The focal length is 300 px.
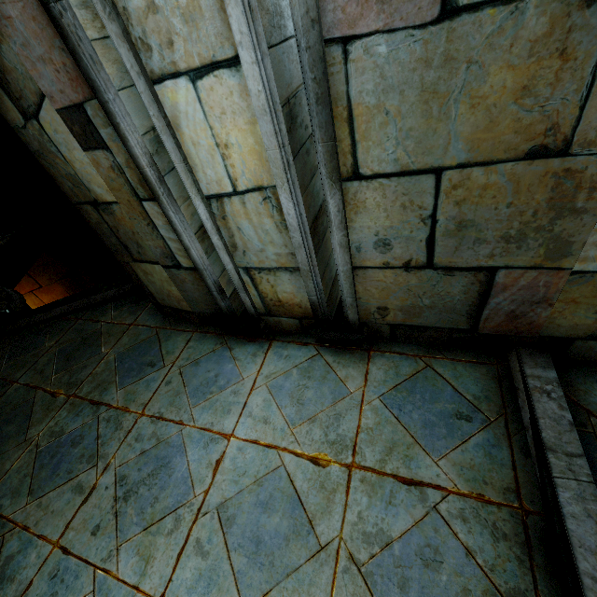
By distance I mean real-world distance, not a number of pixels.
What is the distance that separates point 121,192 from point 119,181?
0.10 metres

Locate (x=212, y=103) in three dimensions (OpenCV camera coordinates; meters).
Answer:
(-0.46, -1.05, 1.60)

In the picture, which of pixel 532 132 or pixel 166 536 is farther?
pixel 166 536

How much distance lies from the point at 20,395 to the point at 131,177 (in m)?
2.79

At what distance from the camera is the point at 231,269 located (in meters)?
2.44

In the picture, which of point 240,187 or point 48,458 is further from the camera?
point 48,458

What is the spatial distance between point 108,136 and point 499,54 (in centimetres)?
215

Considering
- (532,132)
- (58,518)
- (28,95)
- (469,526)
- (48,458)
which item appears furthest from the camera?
(48,458)

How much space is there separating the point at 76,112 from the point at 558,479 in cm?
350

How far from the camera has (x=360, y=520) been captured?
177cm

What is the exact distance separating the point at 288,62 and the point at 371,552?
2705mm

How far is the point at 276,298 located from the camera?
103 inches

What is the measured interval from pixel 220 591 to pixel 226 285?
2.10 metres

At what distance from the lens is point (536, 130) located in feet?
4.25

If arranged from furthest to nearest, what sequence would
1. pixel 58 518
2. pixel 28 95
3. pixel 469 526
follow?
pixel 58 518 → pixel 28 95 → pixel 469 526

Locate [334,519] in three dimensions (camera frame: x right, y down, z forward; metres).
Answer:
(0.22, 1.33, 1.80)

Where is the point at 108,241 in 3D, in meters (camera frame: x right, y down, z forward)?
(-1.82, -0.55, 2.86)

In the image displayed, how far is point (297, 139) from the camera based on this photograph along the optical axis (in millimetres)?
1739

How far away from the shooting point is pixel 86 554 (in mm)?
1965

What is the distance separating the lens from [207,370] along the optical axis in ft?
9.30

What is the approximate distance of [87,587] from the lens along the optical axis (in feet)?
6.03

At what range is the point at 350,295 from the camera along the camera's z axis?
7.45 ft

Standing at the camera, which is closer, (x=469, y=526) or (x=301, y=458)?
(x=469, y=526)
